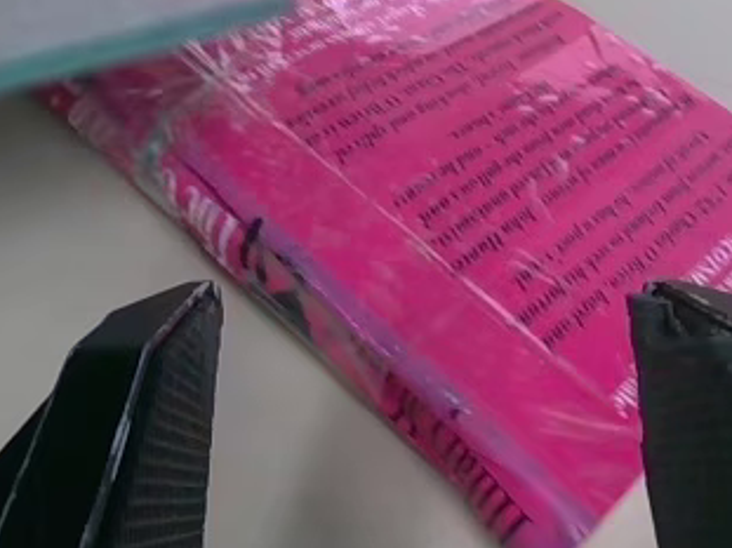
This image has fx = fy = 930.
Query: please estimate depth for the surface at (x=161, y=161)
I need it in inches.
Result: 8.2in.
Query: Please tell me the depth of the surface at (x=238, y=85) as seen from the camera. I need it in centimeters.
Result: 22.3cm.
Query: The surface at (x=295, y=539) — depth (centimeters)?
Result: 17.5cm.
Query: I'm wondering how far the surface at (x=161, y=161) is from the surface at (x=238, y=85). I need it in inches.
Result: 1.1in.
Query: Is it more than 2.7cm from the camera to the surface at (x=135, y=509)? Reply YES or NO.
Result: YES.
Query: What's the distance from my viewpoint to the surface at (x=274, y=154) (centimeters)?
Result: 21.2cm.
